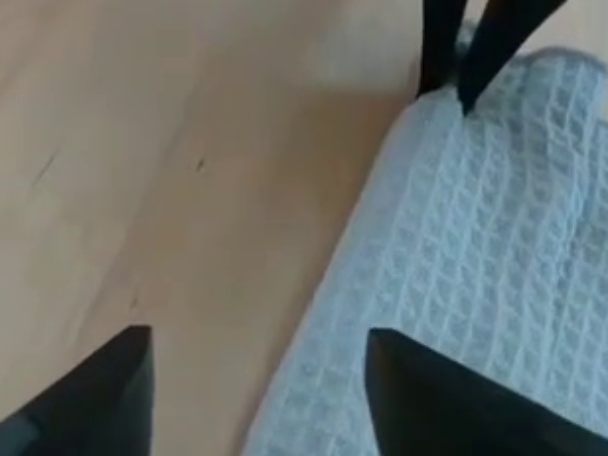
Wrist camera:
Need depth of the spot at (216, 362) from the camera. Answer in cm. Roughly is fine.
The camera is 16 centimeters from the spot at (216, 362).
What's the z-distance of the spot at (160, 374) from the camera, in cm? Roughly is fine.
I'd say 15 centimeters.
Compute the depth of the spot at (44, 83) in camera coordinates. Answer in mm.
About 175 millimeters.
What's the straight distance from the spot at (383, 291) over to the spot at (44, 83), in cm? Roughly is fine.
Approximately 11 centimeters.
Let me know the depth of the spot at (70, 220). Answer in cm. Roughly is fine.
The spot at (70, 220) sits about 16 centimeters away.
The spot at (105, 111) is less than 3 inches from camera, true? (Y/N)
N
